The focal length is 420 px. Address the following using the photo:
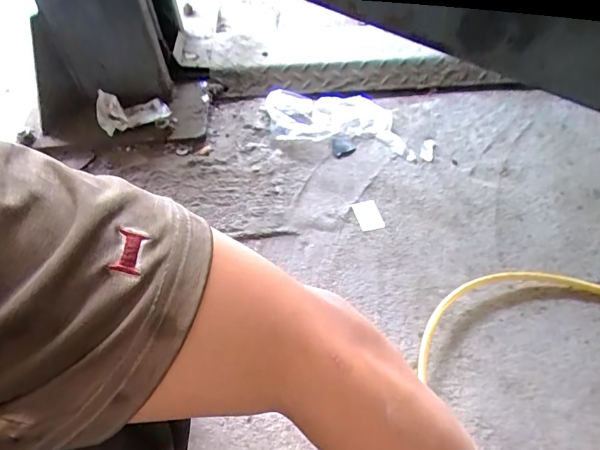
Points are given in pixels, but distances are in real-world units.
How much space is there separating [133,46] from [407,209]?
60.7 cm

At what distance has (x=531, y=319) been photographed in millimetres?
630

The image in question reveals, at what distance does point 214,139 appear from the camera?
0.861m

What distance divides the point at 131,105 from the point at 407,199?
588 millimetres

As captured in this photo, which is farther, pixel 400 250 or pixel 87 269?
pixel 400 250

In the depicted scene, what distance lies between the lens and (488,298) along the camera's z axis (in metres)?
0.649

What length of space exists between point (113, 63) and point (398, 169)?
604 mm

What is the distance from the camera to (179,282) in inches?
6.48

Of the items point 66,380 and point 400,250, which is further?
point 400,250

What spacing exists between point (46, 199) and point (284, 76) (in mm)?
968

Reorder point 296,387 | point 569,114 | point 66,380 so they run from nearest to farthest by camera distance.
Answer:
1. point 66,380
2. point 296,387
3. point 569,114

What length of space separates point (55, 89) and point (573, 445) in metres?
1.052

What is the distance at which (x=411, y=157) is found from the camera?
862 millimetres

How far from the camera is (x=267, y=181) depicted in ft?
2.575

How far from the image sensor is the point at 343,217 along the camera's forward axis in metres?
0.737

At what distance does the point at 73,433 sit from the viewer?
0.504ft

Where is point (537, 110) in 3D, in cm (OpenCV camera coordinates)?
(56.1, -27.1, 98.7)

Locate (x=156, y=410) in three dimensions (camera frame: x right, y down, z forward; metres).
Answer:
(-0.060, 0.077, 0.174)

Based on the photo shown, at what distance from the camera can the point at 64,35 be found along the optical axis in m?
0.815

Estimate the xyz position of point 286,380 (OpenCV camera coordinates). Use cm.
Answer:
(-0.6, 7.1, 19.1)

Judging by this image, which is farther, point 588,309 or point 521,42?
point 588,309

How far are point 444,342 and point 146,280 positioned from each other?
54.0cm

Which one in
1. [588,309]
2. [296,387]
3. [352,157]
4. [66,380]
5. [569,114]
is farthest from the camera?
[569,114]
